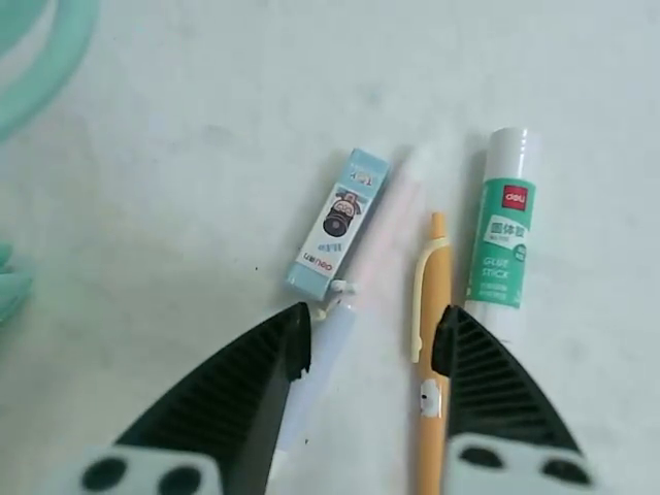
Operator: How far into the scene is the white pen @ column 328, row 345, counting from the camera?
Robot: about 17.7 cm
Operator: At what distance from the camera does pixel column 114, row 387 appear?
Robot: about 18.4 cm
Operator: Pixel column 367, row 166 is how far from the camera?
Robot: about 18.1 cm
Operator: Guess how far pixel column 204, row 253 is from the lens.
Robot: about 19.1 cm
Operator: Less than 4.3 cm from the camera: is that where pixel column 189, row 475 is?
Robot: no
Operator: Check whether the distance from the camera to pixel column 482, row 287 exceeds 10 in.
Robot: no
